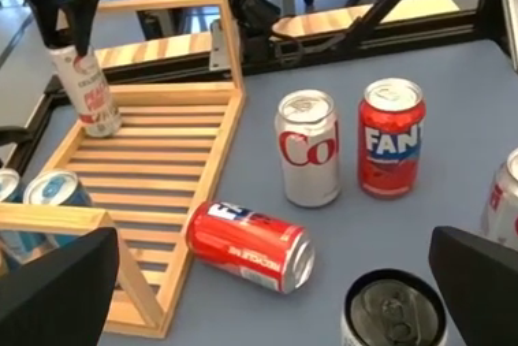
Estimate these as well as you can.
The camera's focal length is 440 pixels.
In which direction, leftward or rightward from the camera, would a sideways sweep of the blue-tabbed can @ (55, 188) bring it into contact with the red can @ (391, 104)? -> rightward
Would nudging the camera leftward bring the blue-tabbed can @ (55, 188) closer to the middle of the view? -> yes
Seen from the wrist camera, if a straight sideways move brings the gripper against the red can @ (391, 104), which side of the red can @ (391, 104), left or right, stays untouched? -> right
